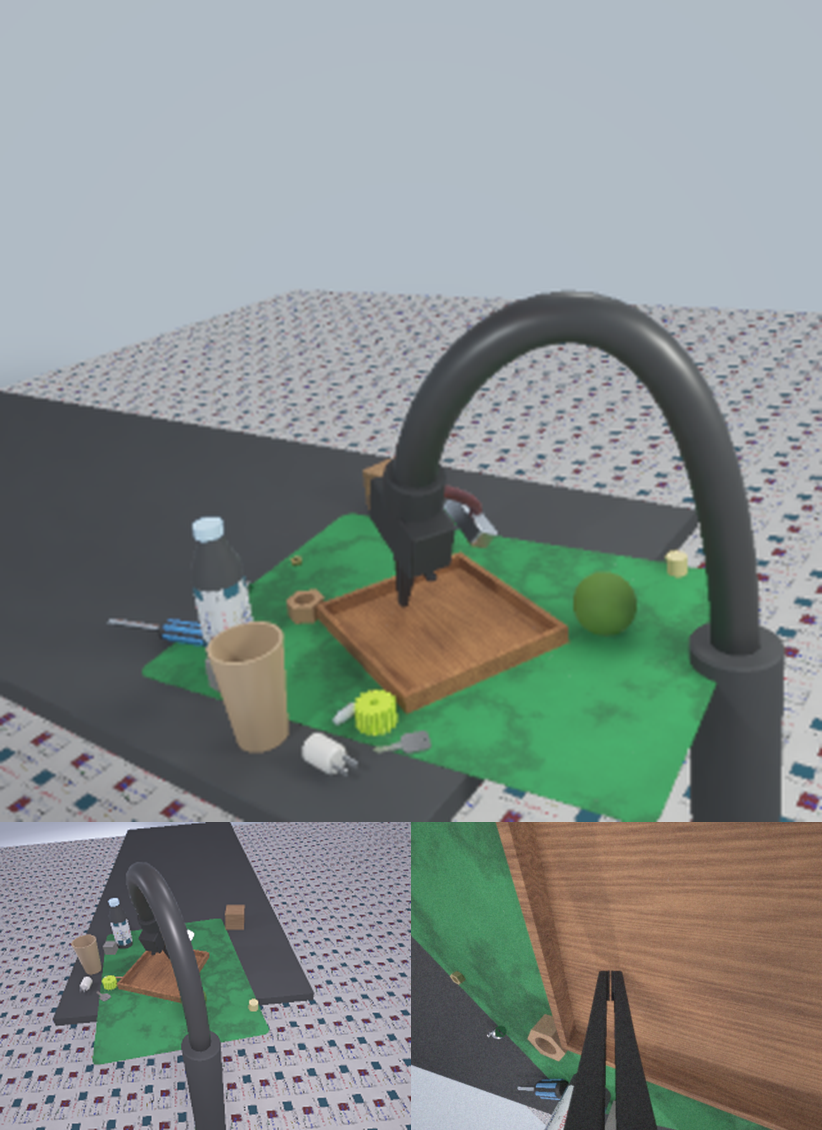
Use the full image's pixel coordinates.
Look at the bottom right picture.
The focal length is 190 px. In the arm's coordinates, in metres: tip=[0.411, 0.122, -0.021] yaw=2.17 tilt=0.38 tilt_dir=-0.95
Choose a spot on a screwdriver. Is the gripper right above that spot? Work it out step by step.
Screwdriver: pixel (547, 1088)
Spot straight below the gripper: (613, 969)
Offset right in the image ≈ -0.089 m
Offset up in the image ≈ -0.217 m
Image right, in the arm's axes = (cos(yaw), sin(yaw)) = (cos(2.17), sin(2.17)) = (-0.564, 0.826)
Image up, in the arm's axes = (-sin(yaw), cos(yaw)) = (-0.826, -0.564)
Move = offset right × image right + offset up × image up = -0.089 × (-0.564, 0.826) + (-0.217) × (-0.826, -0.564) = (0.229, 0.049) m
Goal = tip + move = (0.411, 0.122) + (0.229, 0.049) = (0.640, 0.171) m
Length of the move = √(0.229² + 0.049²) = 0.234 m
Lined up (within 0.02 m)? 0.234 ≥ 0.02, so no
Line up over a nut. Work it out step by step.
Nut: pixel (548, 1033)
Spot straight below the gripper: (613, 969)
Offset right in the image ≈ -0.055 m
Offset up in the image ≈ -0.076 m
Image right, in the arm's axes = (cos(yaw), sin(yaw)) = (cos(2.17), sin(2.17)) = (-0.564, 0.826)
Image up, in the arm's axes = (-sin(yaw), cos(yaw)) = (-0.826, -0.564)
Move = offset right × image right + offset up × image up = -0.055 × (-0.564, 0.826) + (-0.076) × (-0.826, -0.564) = (0.094, -0.003) m
Goal = tip + move = (0.411, 0.122) + (0.094, -0.003) = (0.505, 0.119) m
Length of the move = √(0.094² + (-0.003)²) = 0.094 m
Lined up already (within 0.02 m)? 0.094 ≥ 0.02, so no
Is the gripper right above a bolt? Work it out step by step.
Bolt: pixel (497, 1032)
Spot straight below the gripper: (613, 969)
Offset right in the image ≈ -0.153 m
Offset up in the image ≈ -0.137 m
Image right, in the arm's axes = (cos(yaw), sin(yaw)) = (cos(2.17), sin(2.17)) = (-0.564, 0.826)
Image up, in the arm's axes = (-sin(yaw), cos(yaw)) = (-0.826, -0.564)
Move = offset right × image right + offset up × image up = -0.153 × (-0.564, 0.826) + (-0.137) × (-0.826, -0.564) = (0.199, -0.049) m
Goal = tip + move = (0.411, 0.122) + (0.199, -0.049) = (0.610, 0.073) m
Length of the move = √(0.199² + (-0.049)²) = 0.205 m
Lined up (within 0.02 m)? 0.205 ≥ 0.02, so no
